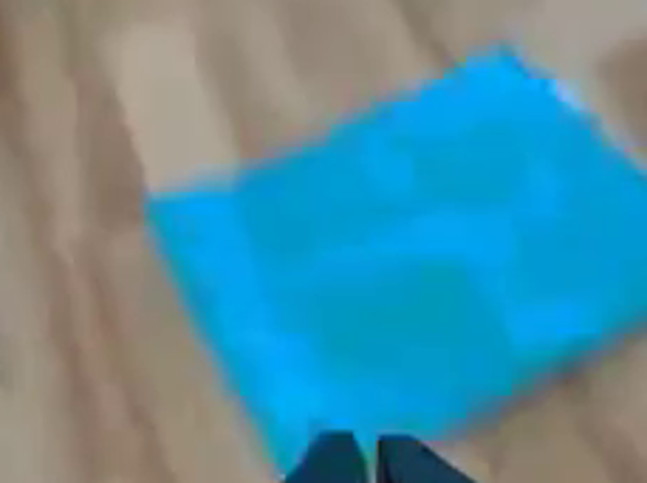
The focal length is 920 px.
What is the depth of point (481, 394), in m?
0.370
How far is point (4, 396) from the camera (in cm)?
40.6
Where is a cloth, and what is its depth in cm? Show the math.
Pixel: (433, 269)
Edge pixels: (214, 350), (642, 167)
Apparent size = √((642 - 214)² + (350 - 167)²) = 465 px
Physical size ≈ 20.6 cm
Depth = focal length × physical size / apparent size = 920 × 20.6 / 465 = 40.8 cm
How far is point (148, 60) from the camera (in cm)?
48.7
